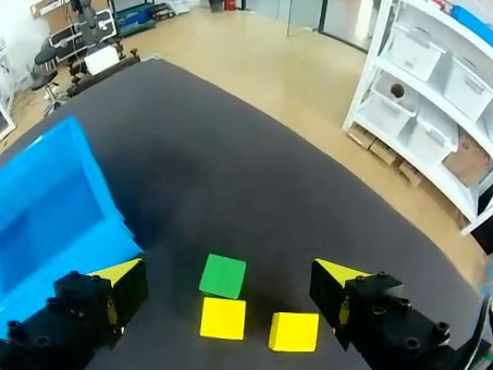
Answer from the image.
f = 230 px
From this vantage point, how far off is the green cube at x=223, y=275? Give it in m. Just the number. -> 0.158
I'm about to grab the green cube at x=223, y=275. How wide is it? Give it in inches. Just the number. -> 1.2
